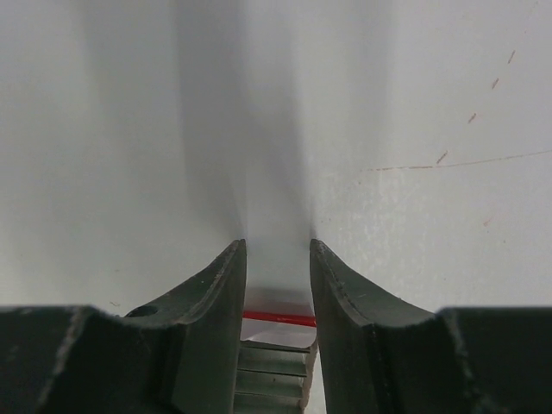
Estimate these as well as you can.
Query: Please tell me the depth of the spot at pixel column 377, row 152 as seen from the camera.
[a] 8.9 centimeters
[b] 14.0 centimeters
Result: [b]
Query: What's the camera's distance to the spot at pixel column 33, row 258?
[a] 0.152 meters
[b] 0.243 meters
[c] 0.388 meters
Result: [a]
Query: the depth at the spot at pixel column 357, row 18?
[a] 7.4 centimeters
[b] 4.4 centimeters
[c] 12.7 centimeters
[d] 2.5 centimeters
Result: [c]
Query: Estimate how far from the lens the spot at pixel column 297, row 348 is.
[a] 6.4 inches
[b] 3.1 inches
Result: [a]
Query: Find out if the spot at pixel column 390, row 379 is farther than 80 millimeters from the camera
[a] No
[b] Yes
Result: [a]
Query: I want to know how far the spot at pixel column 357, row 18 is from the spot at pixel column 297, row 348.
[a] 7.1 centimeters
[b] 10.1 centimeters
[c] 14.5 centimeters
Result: [c]
